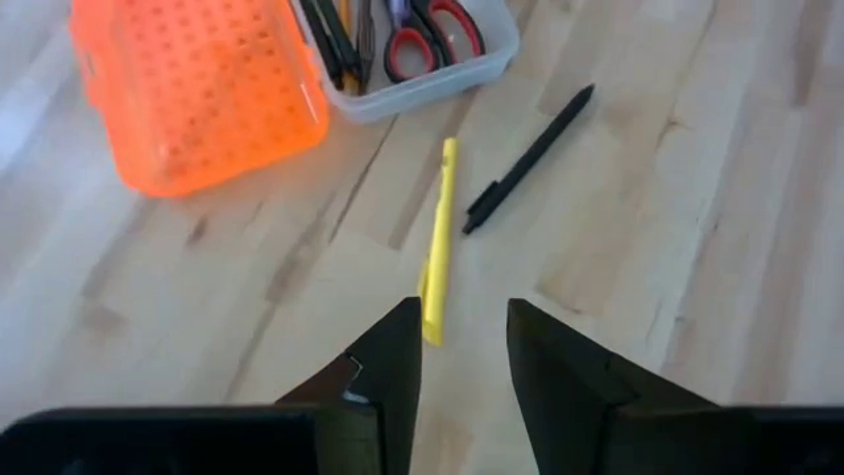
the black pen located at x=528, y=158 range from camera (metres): 0.288
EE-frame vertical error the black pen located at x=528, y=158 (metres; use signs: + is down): -0.009
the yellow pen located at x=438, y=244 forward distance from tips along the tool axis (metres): 0.158
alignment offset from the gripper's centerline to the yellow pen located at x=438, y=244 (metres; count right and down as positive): (-0.003, 0.039)
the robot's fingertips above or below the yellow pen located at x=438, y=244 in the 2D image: below
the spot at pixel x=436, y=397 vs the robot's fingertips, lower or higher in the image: lower
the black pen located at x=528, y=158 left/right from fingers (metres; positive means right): 0.058
